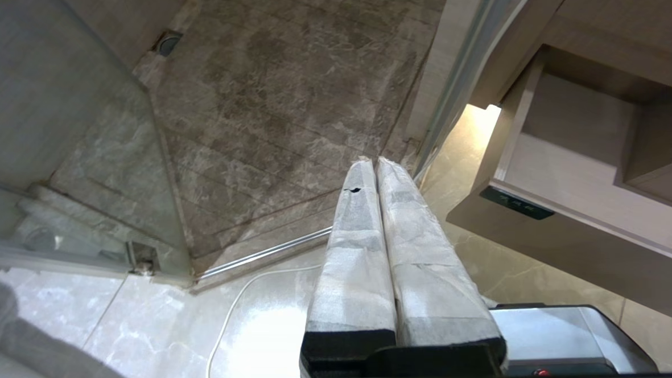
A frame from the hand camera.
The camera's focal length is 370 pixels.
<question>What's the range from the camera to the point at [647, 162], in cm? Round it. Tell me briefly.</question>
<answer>Maybe 65 centimeters.</answer>
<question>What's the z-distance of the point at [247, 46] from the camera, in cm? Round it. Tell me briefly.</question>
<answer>I'd estimate 113 centimeters.</answer>
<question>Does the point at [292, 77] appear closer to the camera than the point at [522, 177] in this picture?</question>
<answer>No.</answer>
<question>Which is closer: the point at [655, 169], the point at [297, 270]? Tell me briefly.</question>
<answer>Should be the point at [655, 169].</answer>
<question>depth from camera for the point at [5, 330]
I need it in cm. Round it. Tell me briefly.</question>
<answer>Close to 84 centimeters.</answer>
